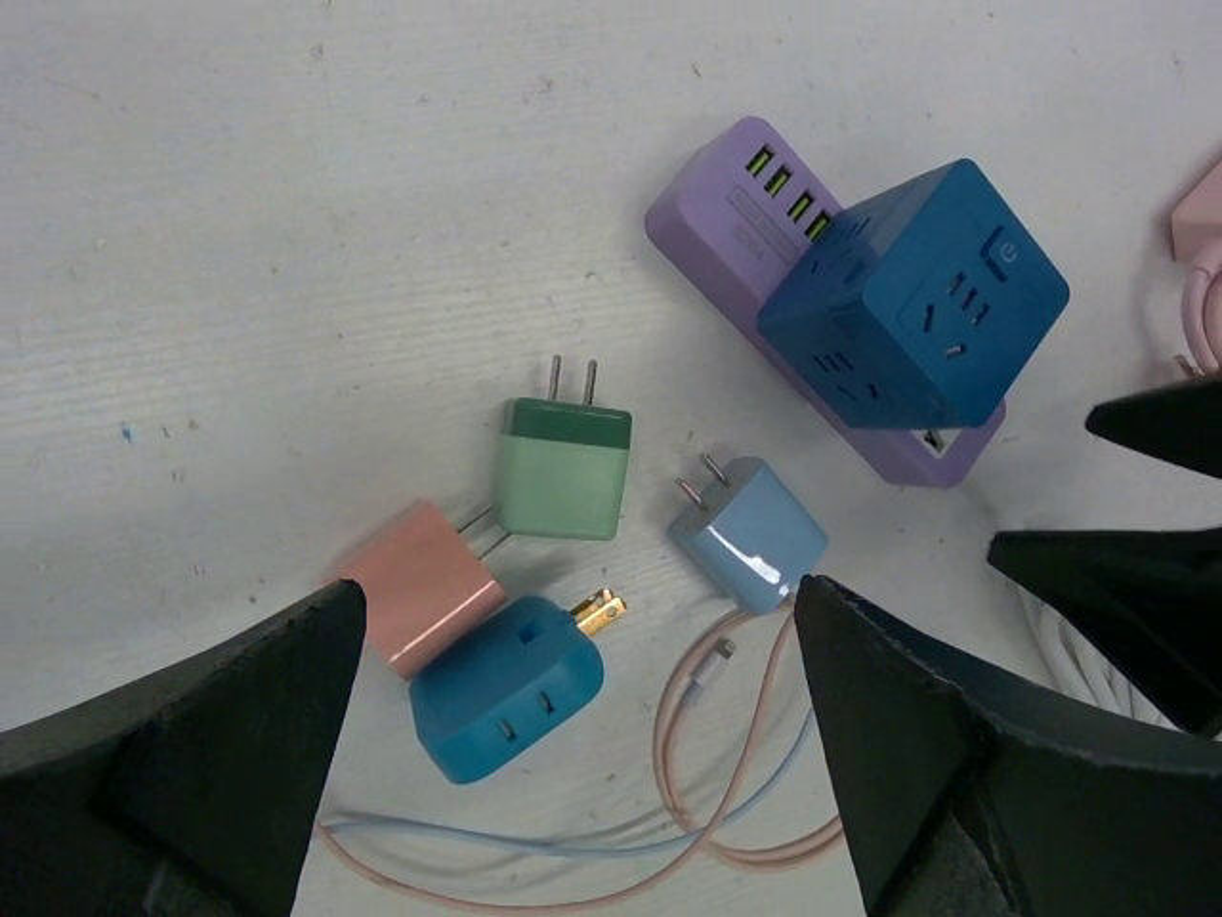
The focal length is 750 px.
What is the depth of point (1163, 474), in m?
0.37
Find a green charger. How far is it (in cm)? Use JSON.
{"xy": [568, 469], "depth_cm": 24.5}
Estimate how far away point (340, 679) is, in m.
0.13
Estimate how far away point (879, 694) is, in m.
0.10
